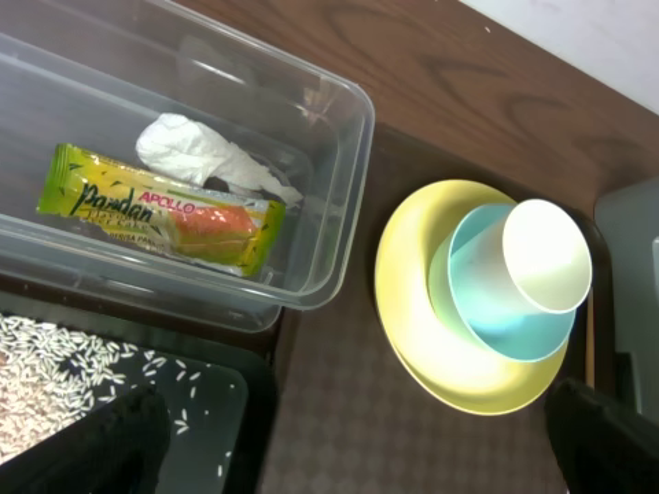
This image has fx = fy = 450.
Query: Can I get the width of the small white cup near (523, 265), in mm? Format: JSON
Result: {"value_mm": 92}
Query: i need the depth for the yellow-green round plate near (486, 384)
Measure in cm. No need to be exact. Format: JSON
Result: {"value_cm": 34}
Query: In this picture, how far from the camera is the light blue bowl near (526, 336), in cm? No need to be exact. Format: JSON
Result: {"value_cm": 33}
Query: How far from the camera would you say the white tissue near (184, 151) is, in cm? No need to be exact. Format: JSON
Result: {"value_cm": 28}
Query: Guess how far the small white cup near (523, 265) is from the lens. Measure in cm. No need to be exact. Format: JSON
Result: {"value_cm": 29}
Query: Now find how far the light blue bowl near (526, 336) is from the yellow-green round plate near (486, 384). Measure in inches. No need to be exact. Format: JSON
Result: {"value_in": 2}
